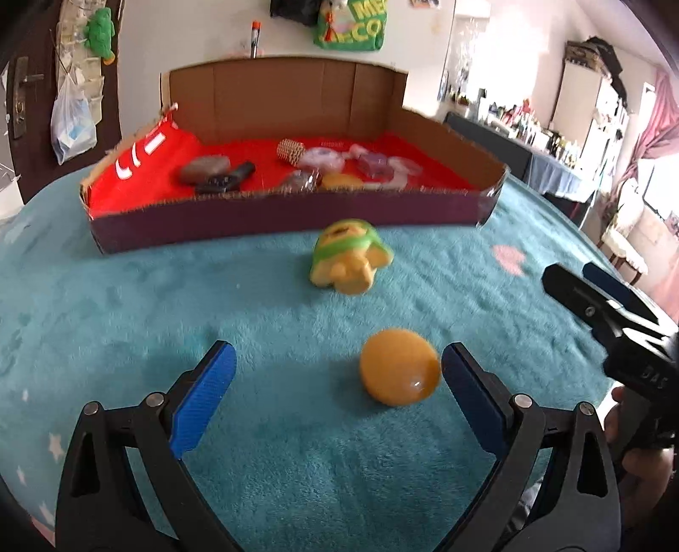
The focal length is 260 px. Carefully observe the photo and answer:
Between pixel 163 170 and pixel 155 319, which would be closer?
pixel 155 319

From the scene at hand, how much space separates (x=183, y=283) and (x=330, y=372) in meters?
0.10

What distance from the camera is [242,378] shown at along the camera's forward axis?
107 millimetres

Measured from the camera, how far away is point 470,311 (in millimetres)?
153

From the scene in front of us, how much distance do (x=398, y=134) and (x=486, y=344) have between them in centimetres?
34.2

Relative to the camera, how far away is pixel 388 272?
17.3cm

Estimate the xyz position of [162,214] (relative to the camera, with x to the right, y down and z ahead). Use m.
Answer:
(-0.112, -0.037, 0.139)

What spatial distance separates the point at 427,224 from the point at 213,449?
8.93 inches

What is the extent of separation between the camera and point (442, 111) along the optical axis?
1285 mm

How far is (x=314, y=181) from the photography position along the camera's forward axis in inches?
8.13

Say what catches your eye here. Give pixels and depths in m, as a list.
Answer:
- box (293,212): 0.172 m
- toy (350,257): 0.135 m
- blanket (127,306): 0.122 m
- orange ball (399,367): 0.099 m

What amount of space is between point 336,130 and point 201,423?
1.360ft

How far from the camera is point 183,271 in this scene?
15.0 cm

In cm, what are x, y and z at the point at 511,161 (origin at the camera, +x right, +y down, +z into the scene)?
(81.5, -51.4, 94.5)

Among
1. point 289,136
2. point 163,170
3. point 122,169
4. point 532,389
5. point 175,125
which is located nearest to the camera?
point 532,389

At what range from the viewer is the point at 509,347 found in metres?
0.13

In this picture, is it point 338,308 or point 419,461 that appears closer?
point 419,461

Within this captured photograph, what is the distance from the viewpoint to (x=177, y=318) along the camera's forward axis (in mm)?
124
